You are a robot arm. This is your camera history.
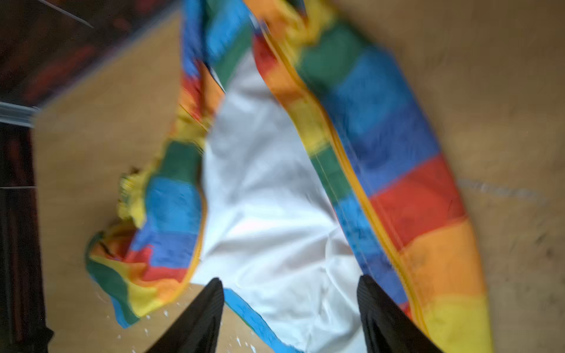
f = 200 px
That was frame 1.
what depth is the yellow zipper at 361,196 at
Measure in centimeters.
20 cm.
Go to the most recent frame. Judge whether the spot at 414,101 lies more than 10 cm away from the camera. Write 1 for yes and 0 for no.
1
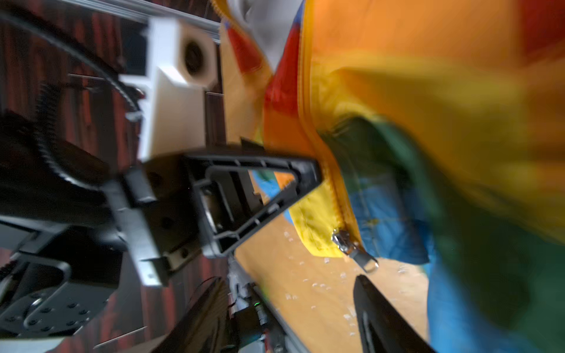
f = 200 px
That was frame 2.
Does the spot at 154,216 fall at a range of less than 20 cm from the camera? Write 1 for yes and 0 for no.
1
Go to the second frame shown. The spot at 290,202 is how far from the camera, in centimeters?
11 cm.
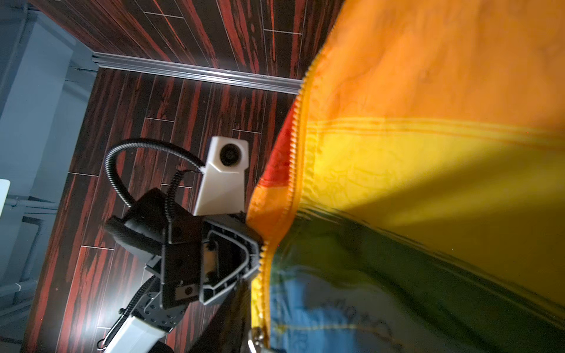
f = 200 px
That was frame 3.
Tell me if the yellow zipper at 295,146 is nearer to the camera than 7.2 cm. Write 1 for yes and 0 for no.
0
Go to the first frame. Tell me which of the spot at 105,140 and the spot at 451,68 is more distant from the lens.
The spot at 105,140.
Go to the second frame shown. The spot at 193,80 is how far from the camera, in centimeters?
12 cm.
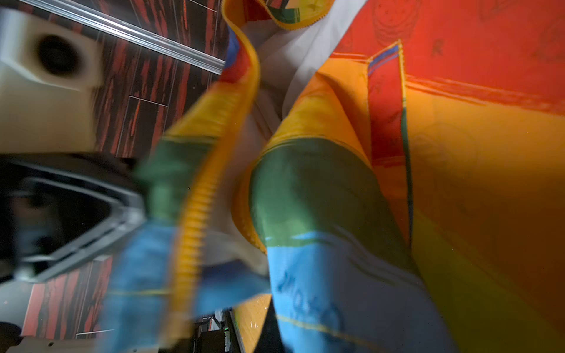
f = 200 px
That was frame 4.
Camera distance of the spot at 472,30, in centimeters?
8 cm.
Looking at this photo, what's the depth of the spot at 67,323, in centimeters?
56 cm.
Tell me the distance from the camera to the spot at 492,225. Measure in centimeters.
8 cm.
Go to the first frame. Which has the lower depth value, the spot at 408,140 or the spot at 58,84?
The spot at 408,140.
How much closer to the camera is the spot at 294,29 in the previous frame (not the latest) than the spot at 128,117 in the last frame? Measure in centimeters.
11 cm.
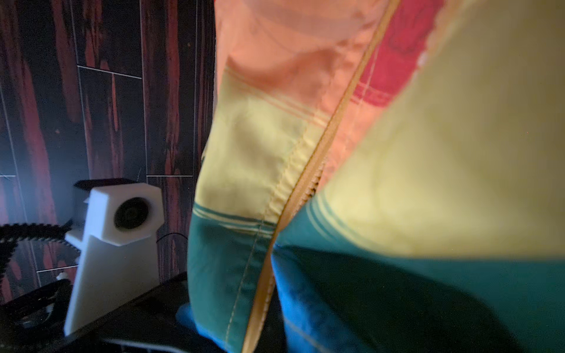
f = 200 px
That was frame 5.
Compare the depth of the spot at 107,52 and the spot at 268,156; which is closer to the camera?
The spot at 268,156.
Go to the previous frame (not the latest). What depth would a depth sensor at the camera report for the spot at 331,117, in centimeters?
11 cm.
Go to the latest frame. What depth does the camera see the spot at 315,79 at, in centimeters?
8 cm.
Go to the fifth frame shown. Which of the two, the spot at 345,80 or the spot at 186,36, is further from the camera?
The spot at 186,36.
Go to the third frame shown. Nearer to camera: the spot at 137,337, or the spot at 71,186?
The spot at 137,337.
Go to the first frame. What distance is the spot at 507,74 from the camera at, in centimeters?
18 cm.
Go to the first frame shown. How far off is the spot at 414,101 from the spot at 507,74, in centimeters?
8 cm.
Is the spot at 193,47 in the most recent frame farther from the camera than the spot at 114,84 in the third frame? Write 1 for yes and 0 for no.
0
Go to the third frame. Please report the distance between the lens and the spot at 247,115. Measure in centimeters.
79 cm.
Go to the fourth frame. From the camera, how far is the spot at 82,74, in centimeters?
12 cm.
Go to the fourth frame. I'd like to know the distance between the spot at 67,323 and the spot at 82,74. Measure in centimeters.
81 cm.
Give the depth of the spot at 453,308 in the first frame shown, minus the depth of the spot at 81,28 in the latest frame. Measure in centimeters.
-23 cm.
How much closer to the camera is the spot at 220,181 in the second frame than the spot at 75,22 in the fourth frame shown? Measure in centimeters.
50 cm.
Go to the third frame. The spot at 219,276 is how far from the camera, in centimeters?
15 cm.
